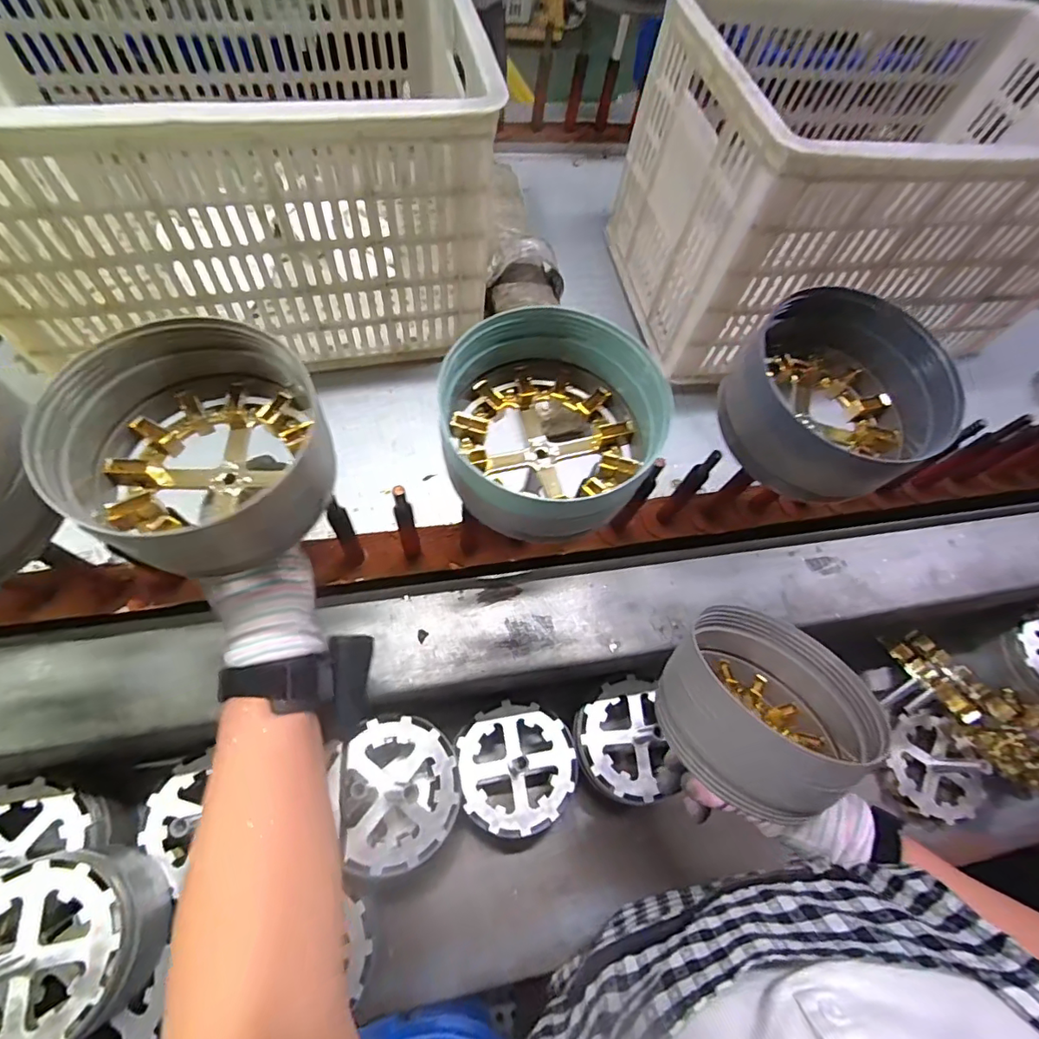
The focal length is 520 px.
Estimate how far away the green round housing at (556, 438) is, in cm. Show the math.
Opposite edges: (439, 423), (671, 423)
True size ≈ 15.2 cm
Size in pixels = 671 − 439 = 232 px
Distance from the camera = focal length × true size / size in pixels = 520 × 15.2 / 232 = 34.1 cm
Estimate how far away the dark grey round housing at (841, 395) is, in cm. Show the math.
Opposite edges: (717, 401), (965, 401)
True size ≈ 17.3 cm
Size in pixels = 965 − 717 = 248 px
Distance from the camera = focal length × true size / size in pixels = 520 × 17.3 / 248 = 36.3 cm
